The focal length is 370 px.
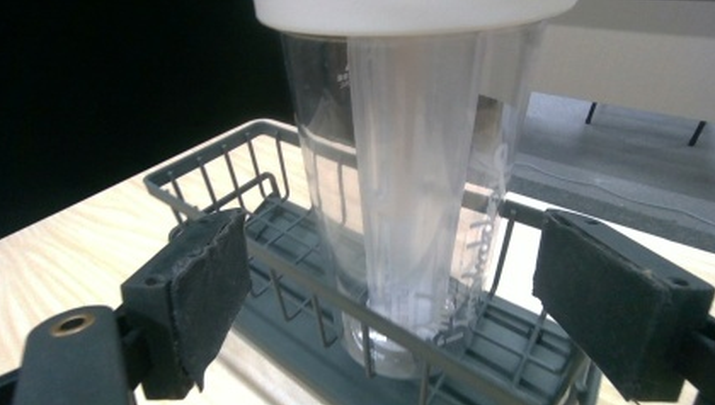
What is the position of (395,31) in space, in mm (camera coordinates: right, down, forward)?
(8, -36, 78)

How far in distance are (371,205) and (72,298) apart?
11.34 inches

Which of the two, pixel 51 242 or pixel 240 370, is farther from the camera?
pixel 51 242

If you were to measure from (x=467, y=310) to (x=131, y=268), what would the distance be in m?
0.28

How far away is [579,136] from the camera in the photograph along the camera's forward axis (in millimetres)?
1718

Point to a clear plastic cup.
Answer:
[406, 194]

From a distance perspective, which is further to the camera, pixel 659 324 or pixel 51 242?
pixel 51 242

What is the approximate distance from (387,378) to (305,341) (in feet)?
0.18

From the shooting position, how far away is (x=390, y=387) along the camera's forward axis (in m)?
0.20

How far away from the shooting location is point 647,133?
5.629ft

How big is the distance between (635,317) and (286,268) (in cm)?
12.1

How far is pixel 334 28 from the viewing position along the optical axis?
3.26 inches

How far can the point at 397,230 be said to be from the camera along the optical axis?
0.369ft

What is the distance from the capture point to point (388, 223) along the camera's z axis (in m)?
0.11

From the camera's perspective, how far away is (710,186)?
54.06 inches

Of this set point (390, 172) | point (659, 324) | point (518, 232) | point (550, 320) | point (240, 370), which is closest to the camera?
point (659, 324)

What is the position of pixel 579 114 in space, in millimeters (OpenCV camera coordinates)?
(1148, -453, 1901)

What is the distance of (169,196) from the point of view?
202 mm
